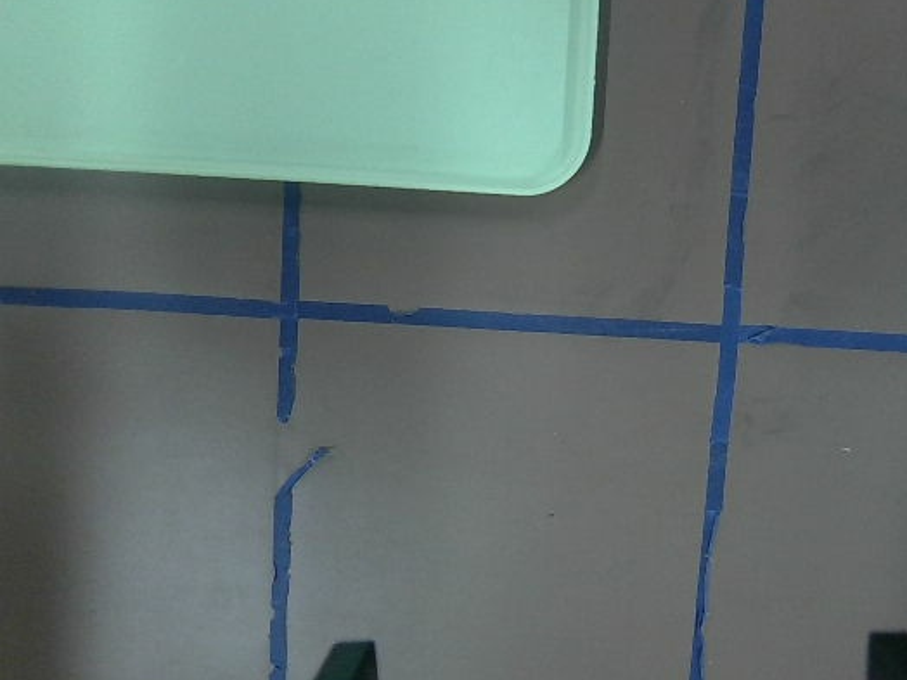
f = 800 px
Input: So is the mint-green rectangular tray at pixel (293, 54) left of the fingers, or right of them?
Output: left
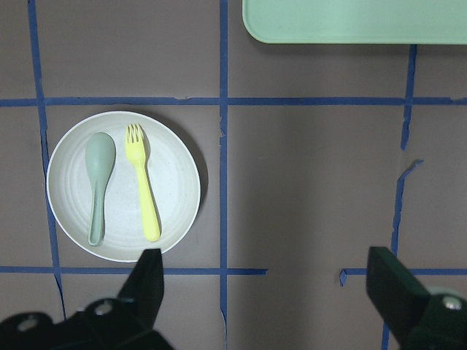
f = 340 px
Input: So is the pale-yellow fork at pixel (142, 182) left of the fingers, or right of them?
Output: left
